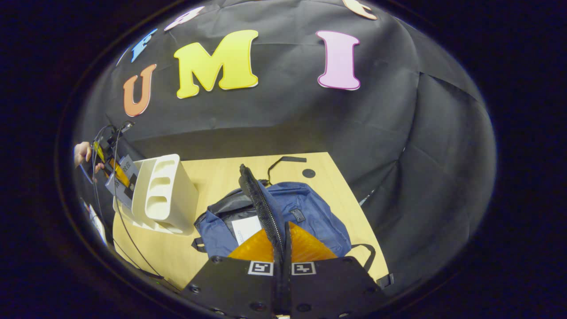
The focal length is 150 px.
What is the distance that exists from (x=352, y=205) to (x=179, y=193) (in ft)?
1.873

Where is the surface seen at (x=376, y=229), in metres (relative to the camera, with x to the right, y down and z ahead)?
(0.663, 0.442, 0.777)

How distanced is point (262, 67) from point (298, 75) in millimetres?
135

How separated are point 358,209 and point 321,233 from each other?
0.195 metres

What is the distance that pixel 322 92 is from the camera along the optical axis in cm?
44.7

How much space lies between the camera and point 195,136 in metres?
0.566

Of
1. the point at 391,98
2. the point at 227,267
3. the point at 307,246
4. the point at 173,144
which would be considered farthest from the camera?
the point at 173,144

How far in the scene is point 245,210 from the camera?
1.304 ft

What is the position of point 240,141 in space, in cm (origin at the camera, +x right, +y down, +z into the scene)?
(-17.6, -16.0, 60.8)

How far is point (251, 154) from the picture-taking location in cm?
68.4

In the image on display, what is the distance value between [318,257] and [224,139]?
2.052 ft

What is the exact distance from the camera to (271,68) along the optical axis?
15.26 inches

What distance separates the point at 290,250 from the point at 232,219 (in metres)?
0.334

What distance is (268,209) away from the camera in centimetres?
12.3

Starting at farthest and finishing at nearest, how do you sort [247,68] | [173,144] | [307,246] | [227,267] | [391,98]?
1. [173,144]
2. [391,98]
3. [247,68]
4. [307,246]
5. [227,267]

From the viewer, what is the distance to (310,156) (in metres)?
0.696

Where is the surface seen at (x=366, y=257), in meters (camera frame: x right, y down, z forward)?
(0.250, 0.281, 0.303)

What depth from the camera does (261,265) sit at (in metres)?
0.068

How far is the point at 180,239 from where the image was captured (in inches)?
13.50

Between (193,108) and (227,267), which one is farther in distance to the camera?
(193,108)

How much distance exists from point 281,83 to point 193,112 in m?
0.386

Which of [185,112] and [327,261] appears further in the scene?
[185,112]

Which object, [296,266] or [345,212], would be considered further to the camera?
[345,212]
